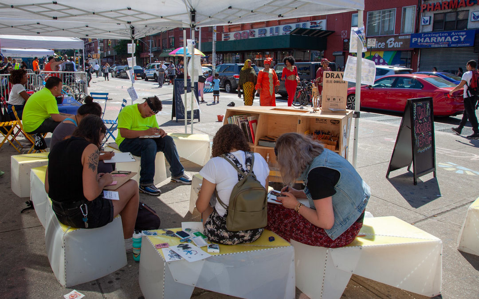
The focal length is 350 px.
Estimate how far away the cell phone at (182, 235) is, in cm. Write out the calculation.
Edge pixels: (176, 231), (188, 238)
Real size across the line of sight ≈ 10.9 cm
Apparent size = sqrt((188 - 176)^2 + (238 - 231)^2) = 14 px
Distance = focal length * real size / apparent size = 350 * 10.9 / 14 = 272.5 cm
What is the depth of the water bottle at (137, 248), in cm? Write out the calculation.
Edge pixels: (137, 232), (135, 261)
Real size across the line of sight ≈ 26.4 cm
Apparent size = sqrt((137 - 135)^2 + (261 - 232)^2) = 29 px
Distance = focal length * real size / apparent size = 350 * 26.4 / 29 = 318.6 cm
